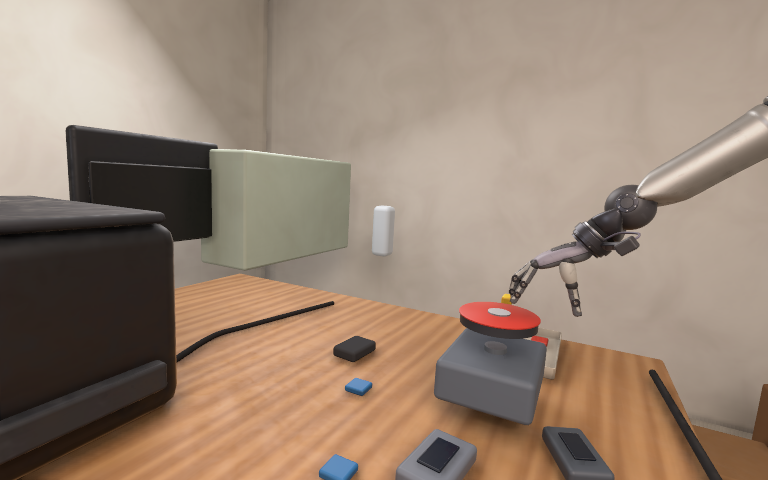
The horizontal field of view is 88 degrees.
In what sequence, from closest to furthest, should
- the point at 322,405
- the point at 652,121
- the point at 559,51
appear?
the point at 322,405, the point at 652,121, the point at 559,51

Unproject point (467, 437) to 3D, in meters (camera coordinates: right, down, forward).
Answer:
(0.149, 0.353, 0.712)

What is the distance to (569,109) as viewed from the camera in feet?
7.449

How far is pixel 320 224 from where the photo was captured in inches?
91.20

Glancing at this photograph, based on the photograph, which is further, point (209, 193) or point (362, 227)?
point (362, 227)

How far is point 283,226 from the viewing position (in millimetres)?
2031

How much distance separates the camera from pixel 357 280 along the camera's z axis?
119.59 inches

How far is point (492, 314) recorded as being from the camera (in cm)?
77.6

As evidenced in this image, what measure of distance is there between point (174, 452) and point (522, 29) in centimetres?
258.6

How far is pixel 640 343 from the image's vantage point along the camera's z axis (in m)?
2.235

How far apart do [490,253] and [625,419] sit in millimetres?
1797

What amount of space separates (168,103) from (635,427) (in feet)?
9.224

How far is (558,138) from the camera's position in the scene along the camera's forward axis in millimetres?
2312

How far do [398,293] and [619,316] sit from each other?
138.5cm

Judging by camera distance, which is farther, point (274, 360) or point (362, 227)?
point (362, 227)

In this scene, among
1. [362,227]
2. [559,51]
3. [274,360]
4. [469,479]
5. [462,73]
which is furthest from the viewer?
[362,227]

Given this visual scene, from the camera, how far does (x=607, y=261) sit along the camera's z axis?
2266mm

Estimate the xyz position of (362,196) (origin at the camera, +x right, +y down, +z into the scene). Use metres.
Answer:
(-0.159, -0.321, 2.940)

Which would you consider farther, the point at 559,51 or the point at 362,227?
the point at 362,227

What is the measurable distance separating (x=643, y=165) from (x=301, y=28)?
251.3 centimetres

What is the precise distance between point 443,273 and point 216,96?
2.021 meters

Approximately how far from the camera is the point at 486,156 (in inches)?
98.68

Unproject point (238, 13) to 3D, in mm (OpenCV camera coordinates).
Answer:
(-1061, -1651, 2903)
